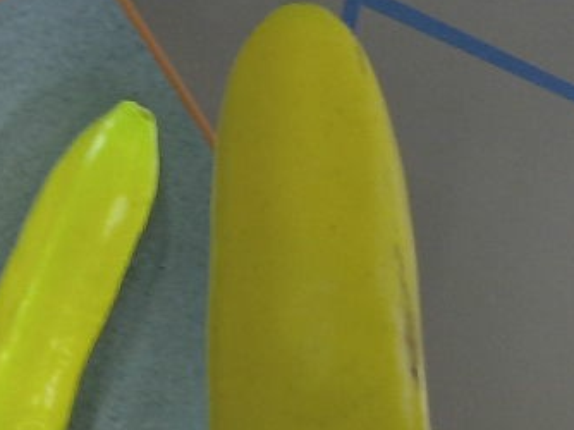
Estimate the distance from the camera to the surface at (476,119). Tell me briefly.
I'd estimate 46.0 cm.
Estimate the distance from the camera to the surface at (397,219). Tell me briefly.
I'd estimate 16.3 cm.
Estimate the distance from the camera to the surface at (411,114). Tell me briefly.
I'd estimate 43.3 cm.
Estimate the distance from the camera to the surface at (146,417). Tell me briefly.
I'd estimate 30.4 cm.
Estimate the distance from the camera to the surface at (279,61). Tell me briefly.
I'd estimate 17.4 cm.
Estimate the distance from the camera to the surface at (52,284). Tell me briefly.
I'd estimate 26.3 cm.
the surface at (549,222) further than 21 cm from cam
Yes.
